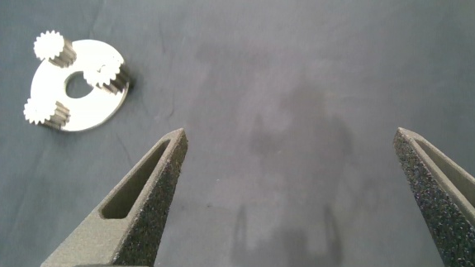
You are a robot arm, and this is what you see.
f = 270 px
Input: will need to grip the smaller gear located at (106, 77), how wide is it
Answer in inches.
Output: 1.8in.
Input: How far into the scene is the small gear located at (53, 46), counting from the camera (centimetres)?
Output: 36.6cm.
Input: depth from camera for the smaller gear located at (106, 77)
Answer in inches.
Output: 13.8in.
